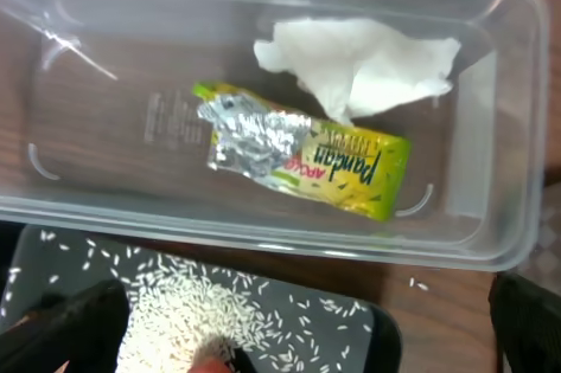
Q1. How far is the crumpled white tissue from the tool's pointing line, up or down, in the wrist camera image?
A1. Up 2.6 cm

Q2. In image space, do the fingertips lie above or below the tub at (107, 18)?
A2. Below

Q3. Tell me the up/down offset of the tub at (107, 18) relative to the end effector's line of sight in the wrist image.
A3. Up 4.5 cm

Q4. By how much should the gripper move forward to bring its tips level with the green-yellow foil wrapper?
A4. Approx. 15.3 cm

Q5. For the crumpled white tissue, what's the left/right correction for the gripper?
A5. Right 2.8 cm

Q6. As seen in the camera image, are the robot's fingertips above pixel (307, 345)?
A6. Yes

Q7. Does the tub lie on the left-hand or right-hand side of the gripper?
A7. Left

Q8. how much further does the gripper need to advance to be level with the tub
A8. Approx. 20.2 cm

